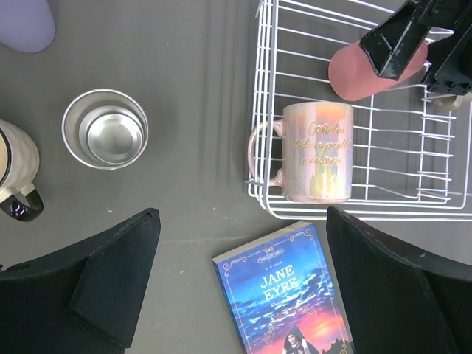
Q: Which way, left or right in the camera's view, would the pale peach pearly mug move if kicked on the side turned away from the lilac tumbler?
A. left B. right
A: A
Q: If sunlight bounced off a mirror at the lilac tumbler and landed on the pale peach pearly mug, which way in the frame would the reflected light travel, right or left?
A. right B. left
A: A
